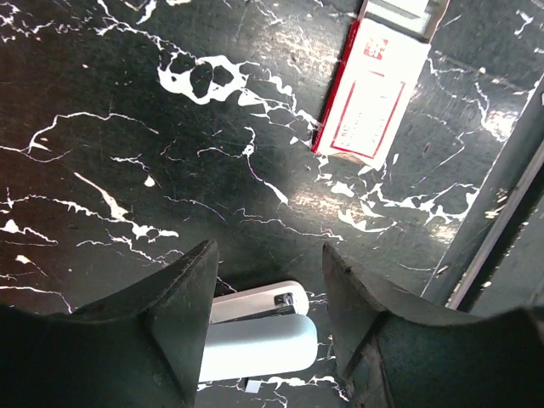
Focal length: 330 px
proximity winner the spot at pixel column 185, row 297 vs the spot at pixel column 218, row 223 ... the spot at pixel column 185, row 297
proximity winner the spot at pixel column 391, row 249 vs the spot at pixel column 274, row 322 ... the spot at pixel column 274, row 322
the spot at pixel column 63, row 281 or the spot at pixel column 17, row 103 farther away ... the spot at pixel column 63, row 281
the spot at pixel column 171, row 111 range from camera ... 172 millimeters
